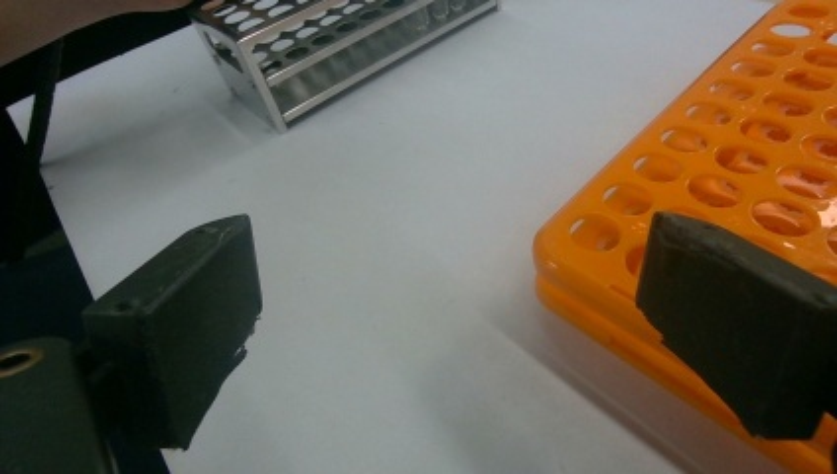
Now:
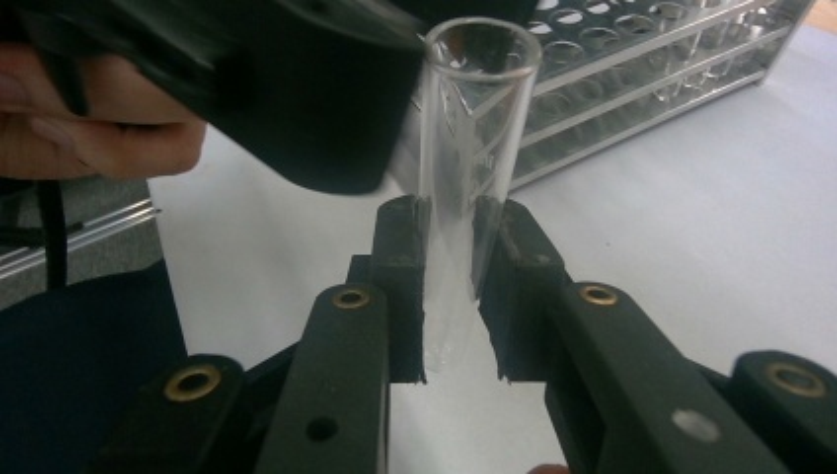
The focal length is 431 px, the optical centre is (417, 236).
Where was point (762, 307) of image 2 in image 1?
[477, 130]
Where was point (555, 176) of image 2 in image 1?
[349, 94]
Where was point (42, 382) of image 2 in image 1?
out of view
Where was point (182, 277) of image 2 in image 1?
[72, 218]
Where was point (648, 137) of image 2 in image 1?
[417, 57]
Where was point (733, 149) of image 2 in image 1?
[474, 50]
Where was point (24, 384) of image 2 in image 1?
out of view
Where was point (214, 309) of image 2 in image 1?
[97, 228]
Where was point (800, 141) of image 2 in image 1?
[519, 36]
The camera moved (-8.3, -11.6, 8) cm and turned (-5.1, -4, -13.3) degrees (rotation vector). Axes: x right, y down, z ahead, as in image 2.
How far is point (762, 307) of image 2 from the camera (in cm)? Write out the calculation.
Same point in image 1: (477, 130)
Lens distortion: small
With the camera's turn undone = (477, 130) rotated by (5.1, 4, 13.3) degrees = (538, 108)
Disparity in x = 538 - 762 = -224 px
Pixels from centre = 538 - 417 = 121 px
Depth = (focal length × move right - pixels from centre × move ahead) / disparity = (431 × (-8.3) - 121 × 8) / (-224) = (-3577.3 - 968) / (-224) = -4545.3 / (-224) = 20.3 cm
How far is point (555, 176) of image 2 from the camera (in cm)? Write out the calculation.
Same point in image 1: (349, 94)
Lens distortion: small
With the camera's turn undone = (349, 94) rotated by (5.1, 4, 13.3) degrees = (417, 43)
Disparity in x = 417 - 555 = -138 px
Pixels from centre = 417 - 417 = 0 px
Depth = (focal length × move right - pixels from centre × move ahead) / disparity = (431 × (-8.3) - 0 × 8) / (-138) = (-3577.3 - 0) / (-138) = -3577.3 / (-138) = 25.9 cm
